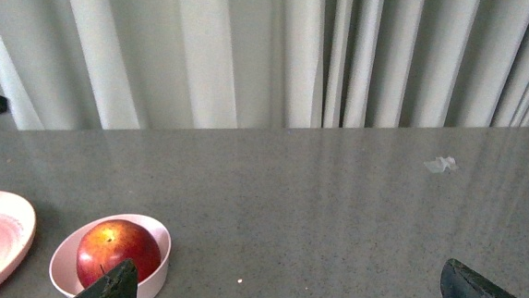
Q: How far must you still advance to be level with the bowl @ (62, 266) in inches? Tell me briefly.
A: About 8.2 inches.
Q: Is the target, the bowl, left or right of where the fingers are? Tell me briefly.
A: Left, I think.
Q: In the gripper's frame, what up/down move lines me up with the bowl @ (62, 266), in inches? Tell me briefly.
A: The gripper should go 7.4 inches down.
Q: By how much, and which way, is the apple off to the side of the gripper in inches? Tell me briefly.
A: 5.6 inches left to line up with the apple.
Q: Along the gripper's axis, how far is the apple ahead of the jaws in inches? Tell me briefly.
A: The apple is 7.6 inches ahead.
